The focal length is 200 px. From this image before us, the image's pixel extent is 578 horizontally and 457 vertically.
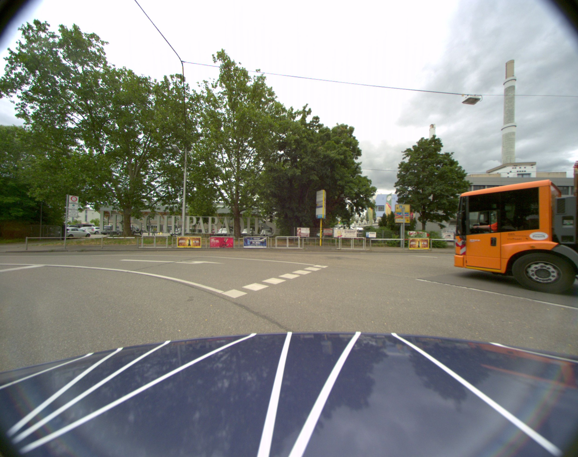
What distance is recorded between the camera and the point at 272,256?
12.2m

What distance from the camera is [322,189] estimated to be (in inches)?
879

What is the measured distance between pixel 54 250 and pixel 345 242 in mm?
24024

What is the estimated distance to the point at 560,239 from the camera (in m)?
4.86

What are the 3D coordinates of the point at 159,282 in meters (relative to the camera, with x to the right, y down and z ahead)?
(-3.89, 1.54, 6.04)

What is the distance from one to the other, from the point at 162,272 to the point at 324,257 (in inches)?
311

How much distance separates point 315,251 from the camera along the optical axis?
15.8 m

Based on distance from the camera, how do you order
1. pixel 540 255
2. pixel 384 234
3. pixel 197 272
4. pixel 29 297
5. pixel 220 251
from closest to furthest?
1. pixel 29 297
2. pixel 540 255
3. pixel 197 272
4. pixel 220 251
5. pixel 384 234

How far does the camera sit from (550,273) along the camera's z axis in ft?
16.2

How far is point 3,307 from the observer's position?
4.21 meters

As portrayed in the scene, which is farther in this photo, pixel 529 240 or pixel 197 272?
pixel 197 272

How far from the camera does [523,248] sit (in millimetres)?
5379

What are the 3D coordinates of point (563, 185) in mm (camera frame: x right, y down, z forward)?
(6567, -1077, 4880)

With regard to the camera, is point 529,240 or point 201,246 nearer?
point 529,240

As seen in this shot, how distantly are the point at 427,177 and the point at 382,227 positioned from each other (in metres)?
8.56

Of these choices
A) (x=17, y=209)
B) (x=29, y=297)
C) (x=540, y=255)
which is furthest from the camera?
(x=17, y=209)

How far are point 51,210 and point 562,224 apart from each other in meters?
45.6

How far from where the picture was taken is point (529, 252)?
5.25 metres

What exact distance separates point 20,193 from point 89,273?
88.8 ft

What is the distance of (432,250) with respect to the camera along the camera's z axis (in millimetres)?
15995

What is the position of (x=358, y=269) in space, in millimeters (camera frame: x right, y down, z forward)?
(2765, 1568, 8197)

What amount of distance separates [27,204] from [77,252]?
1583 centimetres
